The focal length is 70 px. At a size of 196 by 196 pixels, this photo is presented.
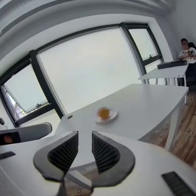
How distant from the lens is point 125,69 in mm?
1235

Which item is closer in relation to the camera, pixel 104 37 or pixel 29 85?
pixel 29 85

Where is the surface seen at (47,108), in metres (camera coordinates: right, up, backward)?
(-0.720, -0.162, -0.891)

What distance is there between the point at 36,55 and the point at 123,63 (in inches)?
55.38

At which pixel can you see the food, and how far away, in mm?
(103, 113), 406 mm

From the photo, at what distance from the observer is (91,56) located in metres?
1.03

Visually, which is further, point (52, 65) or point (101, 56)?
point (101, 56)

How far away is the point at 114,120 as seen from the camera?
0.39m

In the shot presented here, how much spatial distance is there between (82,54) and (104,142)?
1182 millimetres

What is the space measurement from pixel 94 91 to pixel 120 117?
2.624ft

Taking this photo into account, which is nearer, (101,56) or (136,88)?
(136,88)

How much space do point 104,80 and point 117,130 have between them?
3.110 ft

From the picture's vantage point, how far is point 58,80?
957mm

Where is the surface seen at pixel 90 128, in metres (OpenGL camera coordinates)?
(-0.039, -0.171, -0.396)

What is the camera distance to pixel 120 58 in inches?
46.38

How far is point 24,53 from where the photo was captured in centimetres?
59.3

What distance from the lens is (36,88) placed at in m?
0.96

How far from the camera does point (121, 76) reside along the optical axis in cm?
123.7
